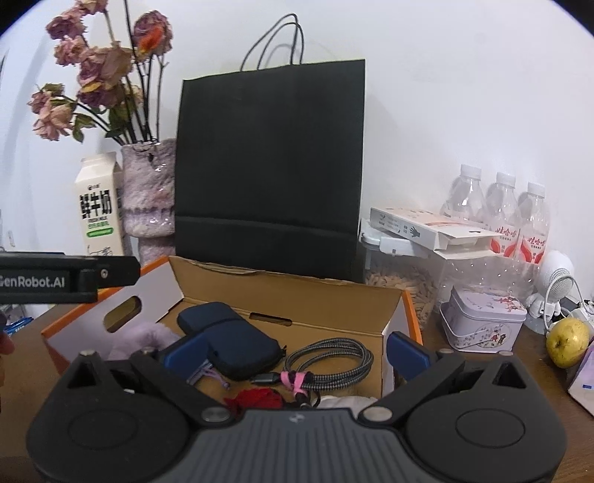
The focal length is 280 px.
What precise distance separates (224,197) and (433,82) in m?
0.35

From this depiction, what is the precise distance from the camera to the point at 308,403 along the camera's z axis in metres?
0.21

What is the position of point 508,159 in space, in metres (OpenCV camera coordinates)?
(0.326, -0.169, 0.310)

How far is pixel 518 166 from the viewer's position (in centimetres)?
30.8

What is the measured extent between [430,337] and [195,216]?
355mm

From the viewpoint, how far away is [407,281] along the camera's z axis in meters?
0.32

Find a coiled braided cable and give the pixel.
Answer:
(330, 360)

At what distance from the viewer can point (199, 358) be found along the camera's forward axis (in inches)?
4.39

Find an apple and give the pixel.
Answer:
[566,342]

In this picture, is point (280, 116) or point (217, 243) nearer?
point (280, 116)

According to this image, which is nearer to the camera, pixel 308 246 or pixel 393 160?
pixel 308 246

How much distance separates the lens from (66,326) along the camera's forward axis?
0.657ft

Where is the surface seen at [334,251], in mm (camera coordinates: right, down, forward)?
(42, -19, 316)

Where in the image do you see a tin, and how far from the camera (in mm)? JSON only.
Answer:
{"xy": [483, 323], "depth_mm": 277}

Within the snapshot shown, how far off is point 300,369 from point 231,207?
21.1 cm

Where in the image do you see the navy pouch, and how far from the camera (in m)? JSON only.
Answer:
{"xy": [230, 342], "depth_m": 0.259}

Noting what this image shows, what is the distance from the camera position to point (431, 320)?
36.1 centimetres

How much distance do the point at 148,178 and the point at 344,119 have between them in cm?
28.0

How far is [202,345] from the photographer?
0.12 meters

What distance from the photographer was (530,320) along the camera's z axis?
0.33 m

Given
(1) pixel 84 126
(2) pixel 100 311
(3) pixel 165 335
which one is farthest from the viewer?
(1) pixel 84 126

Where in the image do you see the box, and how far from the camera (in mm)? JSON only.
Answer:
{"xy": [282, 297], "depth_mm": 344}
